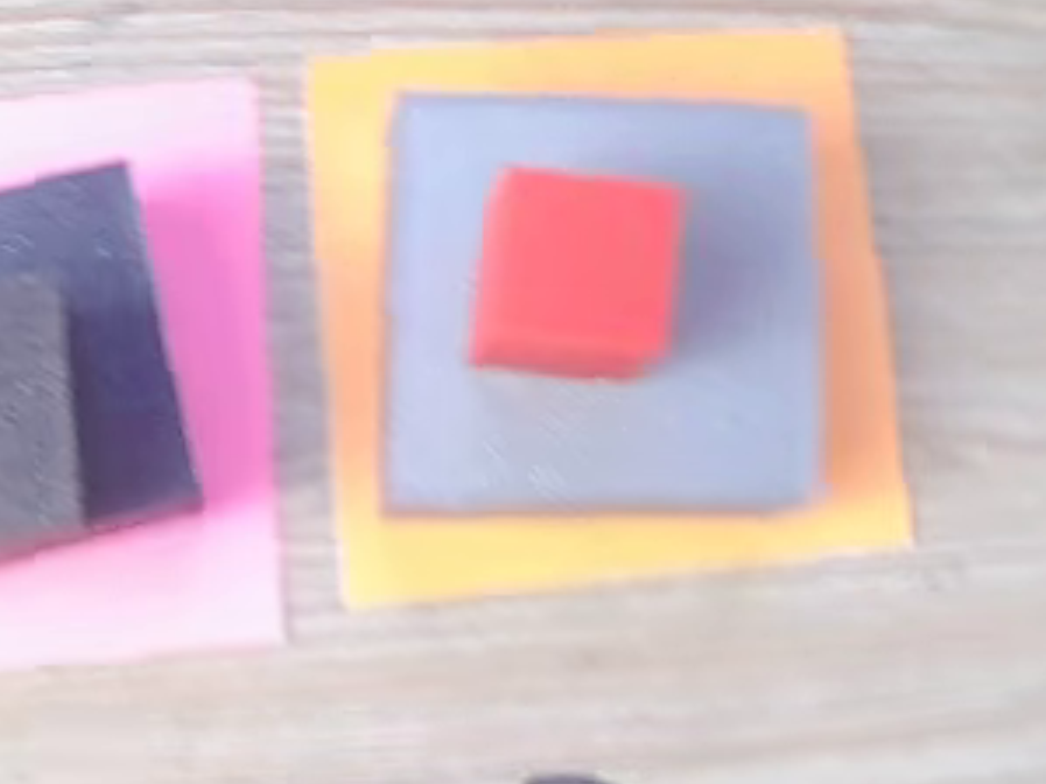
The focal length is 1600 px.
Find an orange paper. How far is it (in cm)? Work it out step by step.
Pixel: (862, 516)
Opposite edges: (571, 39), (630, 575)
Span in pixels = √((630 - 571)² + (575 - 39)²) = 539 px
Actual span ≈ 11.0 cm
Depth = focal length × actual span / span in pixels = 1600 × 11.0 / 539 = 32.7 cm
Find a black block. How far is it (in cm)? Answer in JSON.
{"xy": [148, 376], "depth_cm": 28.4}
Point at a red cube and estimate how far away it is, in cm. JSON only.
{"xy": [575, 271], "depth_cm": 27.6}
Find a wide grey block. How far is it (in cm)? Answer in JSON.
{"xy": [767, 411], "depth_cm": 29.6}
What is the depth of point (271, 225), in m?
0.314
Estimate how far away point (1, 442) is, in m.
0.266
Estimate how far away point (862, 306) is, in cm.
31.5
